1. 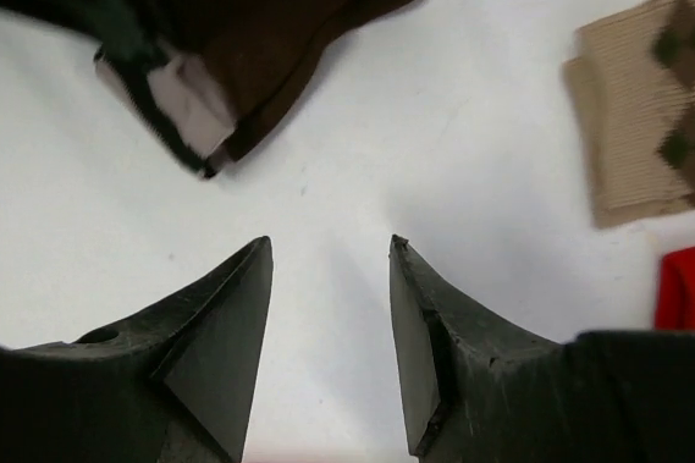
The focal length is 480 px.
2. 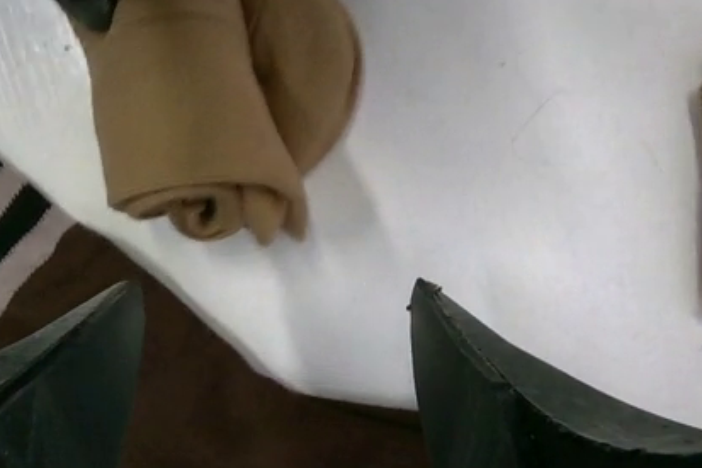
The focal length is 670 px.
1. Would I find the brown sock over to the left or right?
left
